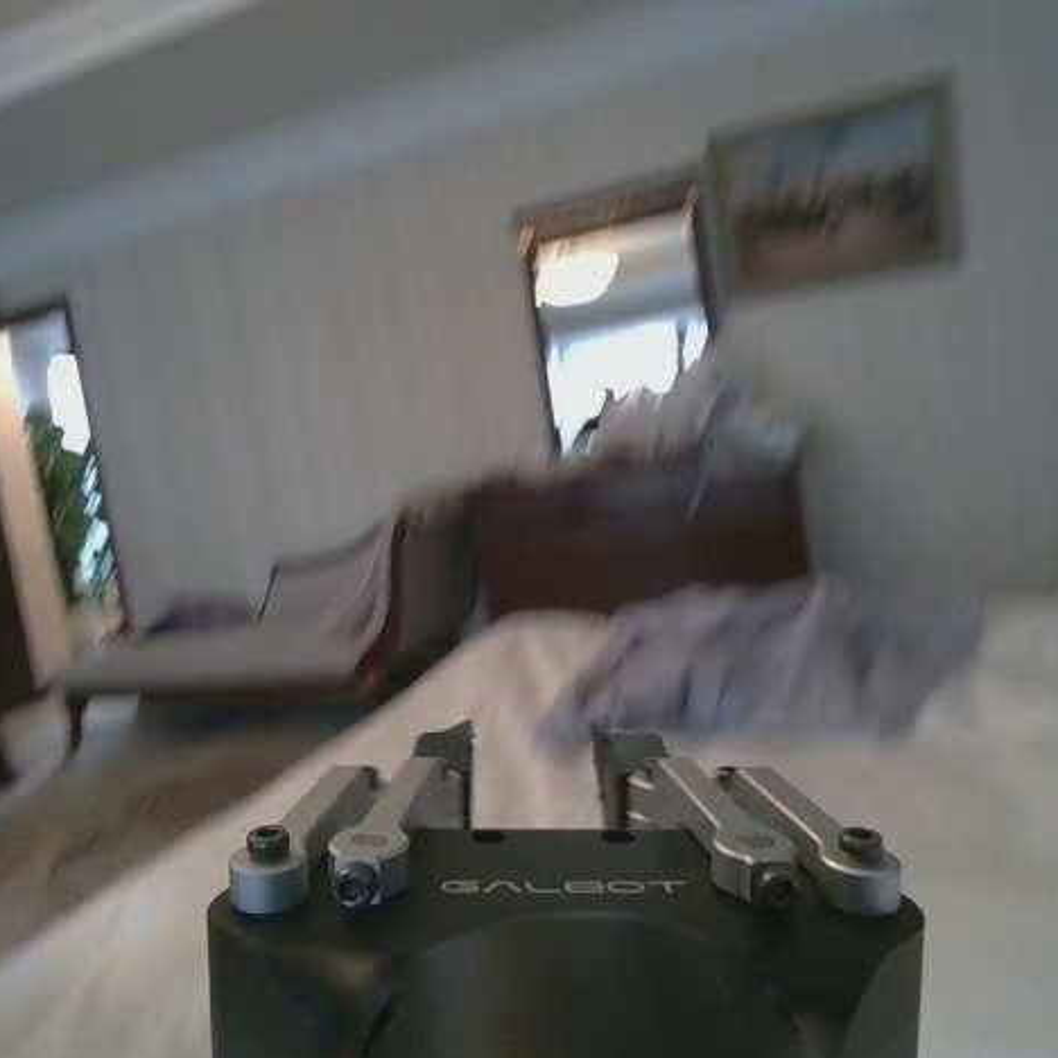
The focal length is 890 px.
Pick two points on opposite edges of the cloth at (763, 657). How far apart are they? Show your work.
Physical size: about 47.6 cm
Edges: (599, 659), (968, 656)
Apparent size = sqrt((968 - 599)^2 + (659 - 656)^2) = 369 px
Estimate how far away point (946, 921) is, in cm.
56.4
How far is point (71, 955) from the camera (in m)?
0.710
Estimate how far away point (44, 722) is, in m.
4.412
